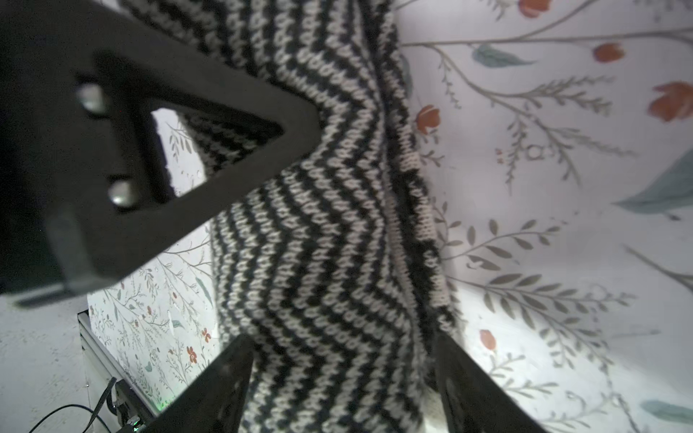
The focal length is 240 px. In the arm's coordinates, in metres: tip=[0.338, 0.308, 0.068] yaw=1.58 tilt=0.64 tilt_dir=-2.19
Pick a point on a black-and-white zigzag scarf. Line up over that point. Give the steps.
Black-and-white zigzag scarf: at (328, 275)
Where the gripper would land: (345, 351)
Gap right in the picture ≈ -0.008 m
Gap up in the picture ≈ 0.028 m
Picture right, in the arm's axes = (cos(yaw), sin(yaw)) = (cos(1.58), sin(1.58)) = (-0.009, 1.000)
Picture up, in the arm's axes = (-sin(yaw), cos(yaw)) = (-1.000, -0.009)
Move = gap right * picture right + gap up * picture up = -0.008 * (-0.009, 1.000) + 0.028 * (-1.000, -0.009) = (-0.028, -0.008) m
Target = tip + move = (0.338, 0.308) + (-0.028, -0.008) = (0.310, 0.300) m
Distance to move = sqrt((-0.028)^2 + (-0.008)^2) = 0.029 m
Lined up to begin with (within 0.02 m)? 0.029 >= 0.02, so no
